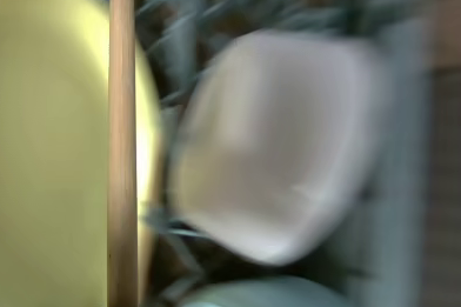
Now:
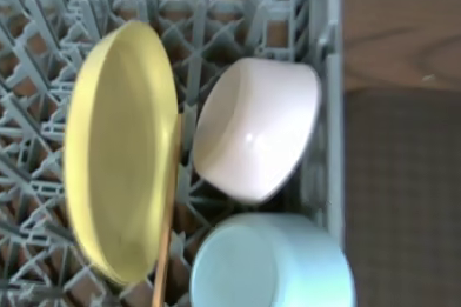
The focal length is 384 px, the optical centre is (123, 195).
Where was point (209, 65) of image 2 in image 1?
[210, 39]
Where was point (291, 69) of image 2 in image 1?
[328, 52]
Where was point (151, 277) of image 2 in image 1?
out of view
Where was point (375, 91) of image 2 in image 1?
out of view
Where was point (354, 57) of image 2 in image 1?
[437, 18]
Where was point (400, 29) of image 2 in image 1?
out of view
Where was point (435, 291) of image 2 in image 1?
out of view
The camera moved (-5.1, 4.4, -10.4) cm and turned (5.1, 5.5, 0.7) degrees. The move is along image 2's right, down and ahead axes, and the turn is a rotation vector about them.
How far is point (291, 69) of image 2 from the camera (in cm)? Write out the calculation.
In image 1: (328, 52)
Lens distortion: small
With the camera's turn undone = (328, 52) rotated by (-5.1, -5.5, -0.7) degrees = (277, 93)
Disparity in y = 93 - 69 = 24 px
Pixels from centre = 93 - 195 = -102 px
Depth = (focal length * move down - pixels from centre * move ahead) / disparity = (384 * 4.4 - (-102) * (-10.4)) / 24 = (1689.6 - 1060.8) / 24 = 628.8 / 24 = 26.2 cm
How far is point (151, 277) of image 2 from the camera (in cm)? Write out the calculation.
In image 1: out of view, so can't triangulate
Depth ~ 34.7 cm
